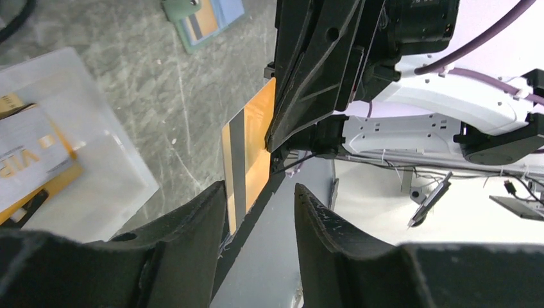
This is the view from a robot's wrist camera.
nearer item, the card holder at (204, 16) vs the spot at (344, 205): card holder at (204, 16)
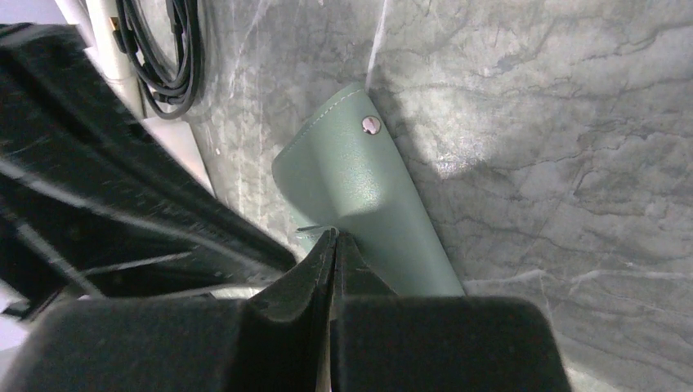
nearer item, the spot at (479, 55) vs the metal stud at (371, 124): spot at (479, 55)
